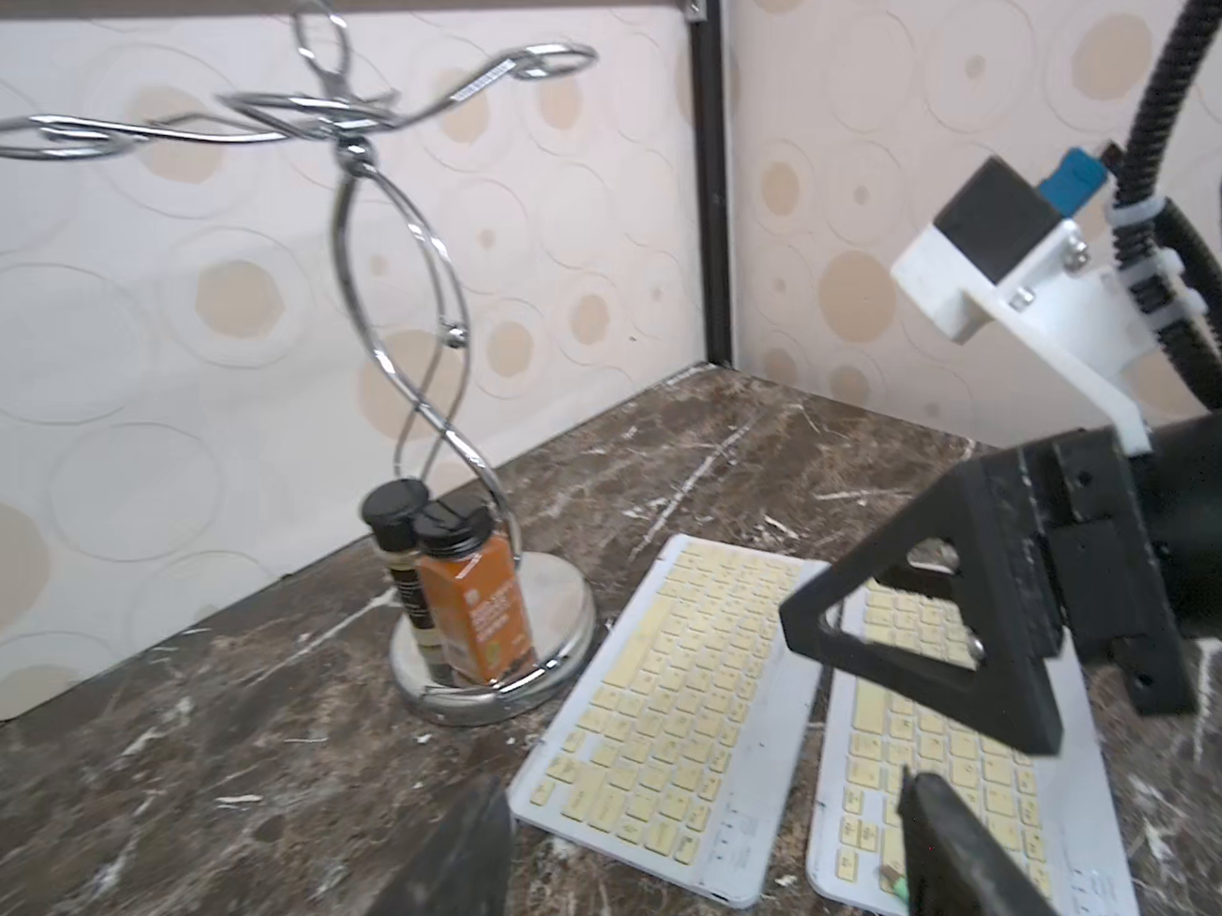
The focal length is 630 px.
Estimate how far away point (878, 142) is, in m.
0.682
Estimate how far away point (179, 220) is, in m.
0.464
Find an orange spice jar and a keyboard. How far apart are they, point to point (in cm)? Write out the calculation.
Orange spice jar: pixel (468, 567), depth ≈ 36.3 cm
Keyboard: pixel (656, 770), depth ≈ 36.1 cm
Offset in the image plane ≈ 15.3 cm
Depth offset = 36.3 - 36.1 = 0.2 cm
Total distance = sqrt(offset in the image plane^2 + depth offset^2) = sqrt(15.3^2 + 0.2^2) = 15.3 cm
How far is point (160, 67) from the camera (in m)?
0.433
